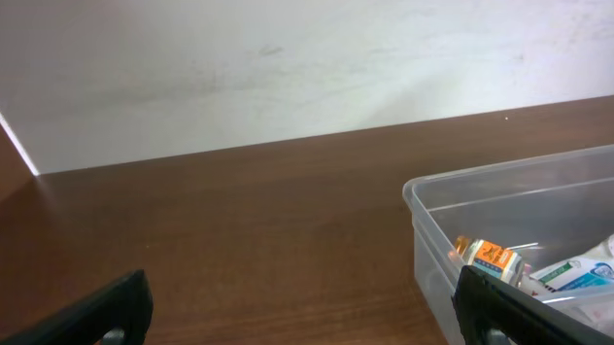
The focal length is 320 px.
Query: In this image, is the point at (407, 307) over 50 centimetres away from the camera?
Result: No.
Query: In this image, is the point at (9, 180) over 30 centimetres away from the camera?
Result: Yes.
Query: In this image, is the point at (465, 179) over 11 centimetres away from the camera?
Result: Yes.
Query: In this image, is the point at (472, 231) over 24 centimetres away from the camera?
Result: Yes.
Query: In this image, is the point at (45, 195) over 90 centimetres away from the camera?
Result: No.
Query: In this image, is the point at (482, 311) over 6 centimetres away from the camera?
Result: Yes.
